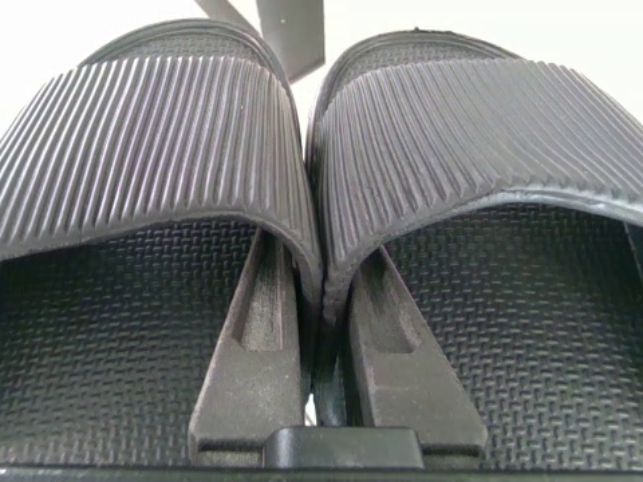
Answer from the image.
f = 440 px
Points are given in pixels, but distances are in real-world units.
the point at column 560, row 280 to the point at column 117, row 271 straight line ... 12.1 centimetres.
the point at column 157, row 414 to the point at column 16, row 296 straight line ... 5.0 centimetres.
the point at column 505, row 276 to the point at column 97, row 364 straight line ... 10.9 centimetres.
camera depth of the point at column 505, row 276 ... 12.4 centimetres.
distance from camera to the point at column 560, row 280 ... 12.3 centimetres.
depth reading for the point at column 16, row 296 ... 10.7 centimetres.
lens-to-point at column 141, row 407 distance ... 9.9 centimetres.
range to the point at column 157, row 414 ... 9.8 centimetres.
